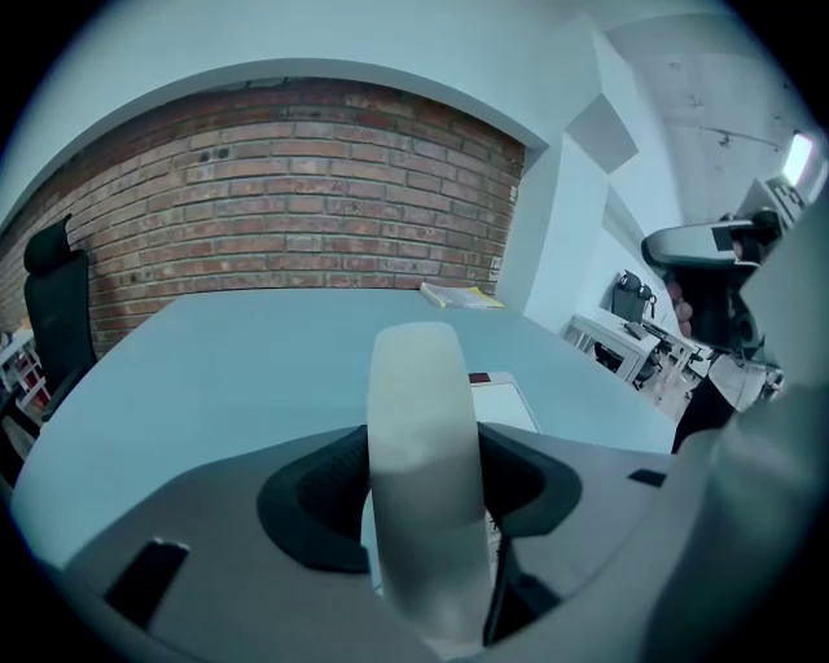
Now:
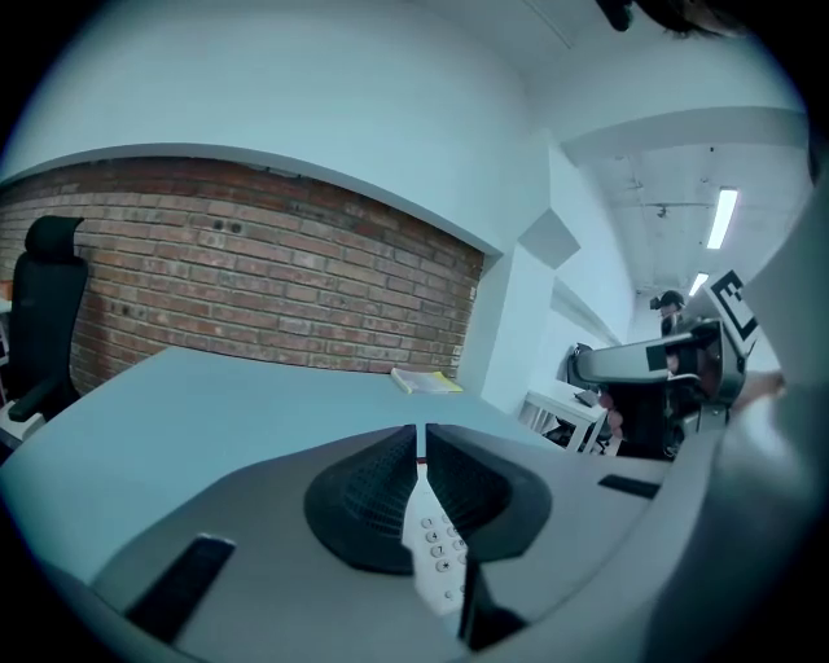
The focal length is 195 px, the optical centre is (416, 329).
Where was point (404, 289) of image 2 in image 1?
[429, 186]
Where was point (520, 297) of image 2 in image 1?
[571, 198]
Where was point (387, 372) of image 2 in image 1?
[416, 287]
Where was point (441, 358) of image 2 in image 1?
[477, 271]
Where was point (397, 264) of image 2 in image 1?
[417, 157]
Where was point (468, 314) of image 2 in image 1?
[508, 219]
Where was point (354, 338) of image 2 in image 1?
[374, 249]
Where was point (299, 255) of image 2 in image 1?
[298, 162]
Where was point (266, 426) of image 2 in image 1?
[270, 350]
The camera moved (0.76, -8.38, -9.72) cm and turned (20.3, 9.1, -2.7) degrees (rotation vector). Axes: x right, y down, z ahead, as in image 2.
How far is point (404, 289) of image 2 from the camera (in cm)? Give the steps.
Match in image 1: (429, 186)
Lens distortion: too large to triangulate
Depth by eye ≈ 80.8 cm
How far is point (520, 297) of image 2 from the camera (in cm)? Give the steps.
Match in image 1: (571, 198)
Lens distortion: too large to triangulate
Depth by eye ≈ 87.4 cm
